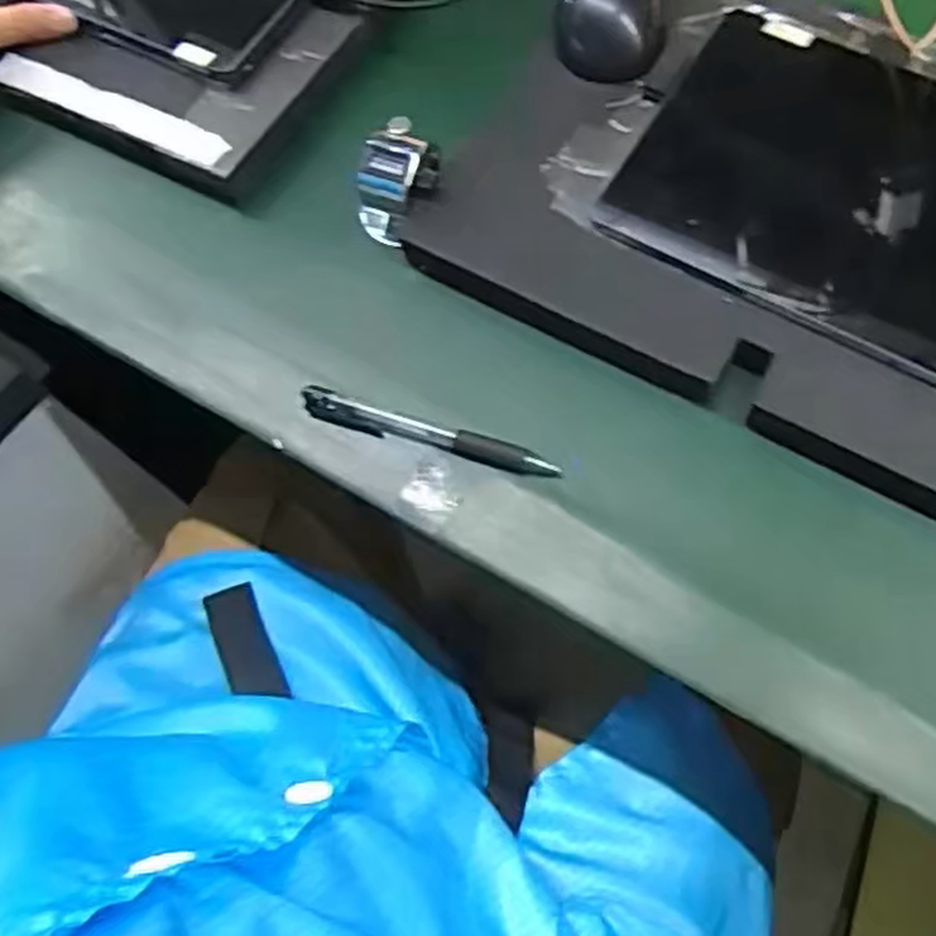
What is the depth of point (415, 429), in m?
0.425
